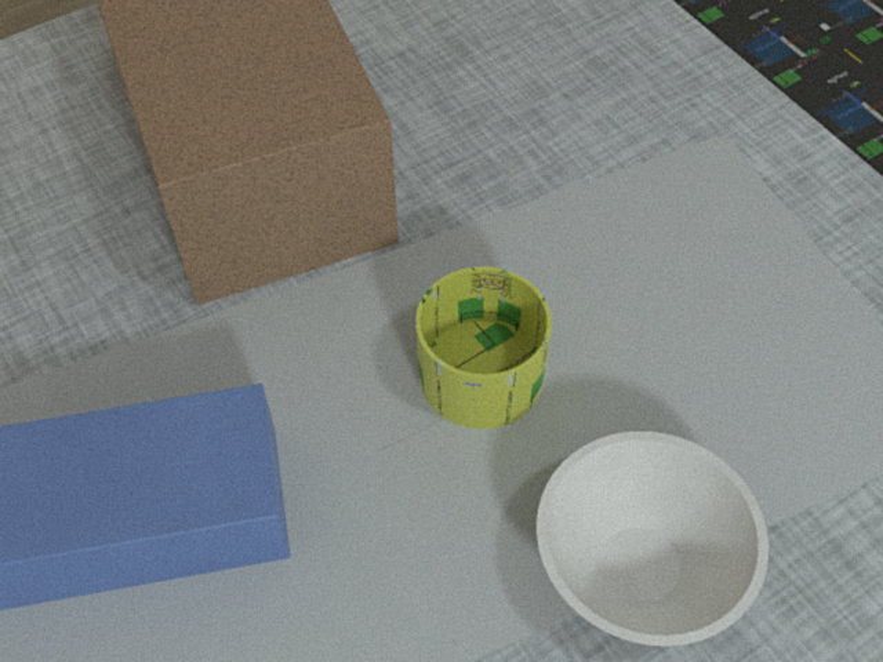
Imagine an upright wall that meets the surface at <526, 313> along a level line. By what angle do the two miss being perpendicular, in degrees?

89

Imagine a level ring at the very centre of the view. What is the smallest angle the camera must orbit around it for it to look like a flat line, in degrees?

56

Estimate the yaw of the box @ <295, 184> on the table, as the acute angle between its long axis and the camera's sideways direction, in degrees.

68

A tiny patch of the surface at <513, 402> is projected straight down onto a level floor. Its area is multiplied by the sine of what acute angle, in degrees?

1

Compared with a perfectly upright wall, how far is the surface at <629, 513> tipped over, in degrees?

41

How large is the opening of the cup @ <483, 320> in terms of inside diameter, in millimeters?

60

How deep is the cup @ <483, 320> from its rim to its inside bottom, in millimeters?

43

